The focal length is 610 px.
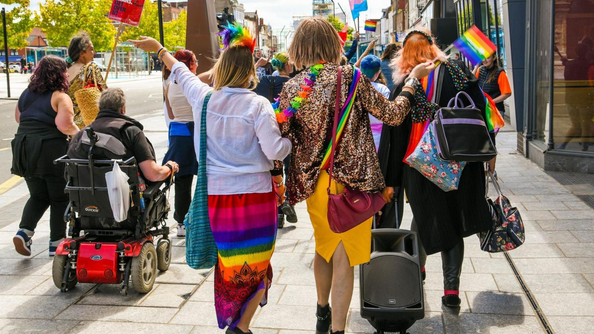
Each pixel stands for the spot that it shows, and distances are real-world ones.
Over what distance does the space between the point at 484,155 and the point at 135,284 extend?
258 cm

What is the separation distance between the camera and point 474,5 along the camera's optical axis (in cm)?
1969

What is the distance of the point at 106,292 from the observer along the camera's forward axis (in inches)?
180

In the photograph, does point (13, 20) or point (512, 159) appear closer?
point (512, 159)

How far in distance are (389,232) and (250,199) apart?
3.09ft

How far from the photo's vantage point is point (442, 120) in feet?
12.3

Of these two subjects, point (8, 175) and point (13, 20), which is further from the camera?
point (13, 20)

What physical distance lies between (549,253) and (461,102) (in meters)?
2.10

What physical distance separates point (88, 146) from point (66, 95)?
1.19m

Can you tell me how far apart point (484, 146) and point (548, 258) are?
1902mm

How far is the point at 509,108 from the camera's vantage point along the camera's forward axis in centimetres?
1404

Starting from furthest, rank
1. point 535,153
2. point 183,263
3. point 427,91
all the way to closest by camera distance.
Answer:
point 535,153
point 183,263
point 427,91

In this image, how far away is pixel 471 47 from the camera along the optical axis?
384cm

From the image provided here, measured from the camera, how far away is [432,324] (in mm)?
3836

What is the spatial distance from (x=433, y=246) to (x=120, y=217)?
214cm

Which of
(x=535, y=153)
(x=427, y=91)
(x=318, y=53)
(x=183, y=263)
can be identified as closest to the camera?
(x=318, y=53)

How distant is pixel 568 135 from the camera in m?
9.22

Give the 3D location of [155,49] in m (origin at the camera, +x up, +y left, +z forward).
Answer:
(0.69, 0.83, 3.57)

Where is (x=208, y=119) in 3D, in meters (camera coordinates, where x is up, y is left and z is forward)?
(0.26, 0.48, 3.31)

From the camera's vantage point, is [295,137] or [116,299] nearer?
[295,137]

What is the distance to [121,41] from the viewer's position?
62.7 metres

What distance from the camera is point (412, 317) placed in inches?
138

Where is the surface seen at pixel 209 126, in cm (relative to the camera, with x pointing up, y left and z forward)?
(22, 47, 331)
